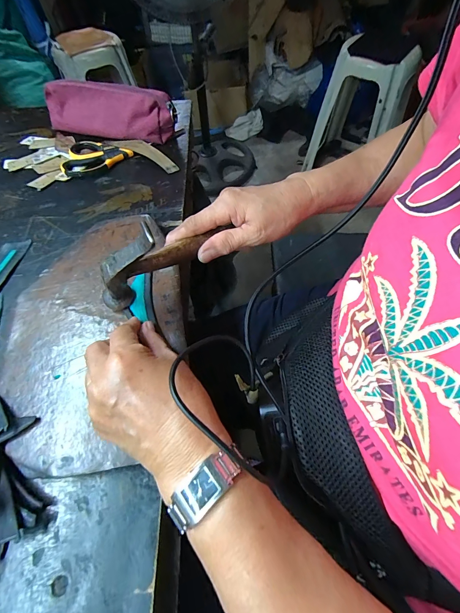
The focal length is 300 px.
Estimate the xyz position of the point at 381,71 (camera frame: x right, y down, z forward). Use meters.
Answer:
(0.519, -0.814, 0.943)

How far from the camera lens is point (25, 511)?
245mm

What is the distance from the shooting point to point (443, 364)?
0.16 meters

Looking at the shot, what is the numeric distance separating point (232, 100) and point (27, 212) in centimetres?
151.4

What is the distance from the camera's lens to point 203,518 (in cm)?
19.0

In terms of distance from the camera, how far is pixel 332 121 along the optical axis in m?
1.31

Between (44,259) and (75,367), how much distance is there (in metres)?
0.17

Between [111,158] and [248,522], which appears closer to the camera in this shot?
[248,522]

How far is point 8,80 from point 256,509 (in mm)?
1971

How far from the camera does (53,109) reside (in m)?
0.49

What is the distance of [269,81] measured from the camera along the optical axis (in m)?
1.51

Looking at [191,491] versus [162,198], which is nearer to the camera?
[191,491]

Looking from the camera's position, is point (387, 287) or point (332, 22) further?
point (332, 22)

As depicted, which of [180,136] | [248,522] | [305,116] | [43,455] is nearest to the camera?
[248,522]

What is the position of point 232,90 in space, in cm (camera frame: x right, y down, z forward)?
(1.3, -114.9, 146.8)

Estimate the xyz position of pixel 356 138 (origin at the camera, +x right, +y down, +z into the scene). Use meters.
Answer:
(0.677, -0.913, 1.515)

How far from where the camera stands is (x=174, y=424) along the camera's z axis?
21.2cm

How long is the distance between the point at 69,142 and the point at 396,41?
1.56 metres

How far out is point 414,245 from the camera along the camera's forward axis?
0.592 ft

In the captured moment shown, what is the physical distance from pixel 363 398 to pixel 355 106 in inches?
68.26

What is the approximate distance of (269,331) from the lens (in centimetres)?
39.9

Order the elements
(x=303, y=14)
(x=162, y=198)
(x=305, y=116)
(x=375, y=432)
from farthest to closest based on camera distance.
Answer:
(x=305, y=116) → (x=303, y=14) → (x=162, y=198) → (x=375, y=432)

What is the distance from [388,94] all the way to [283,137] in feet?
2.30
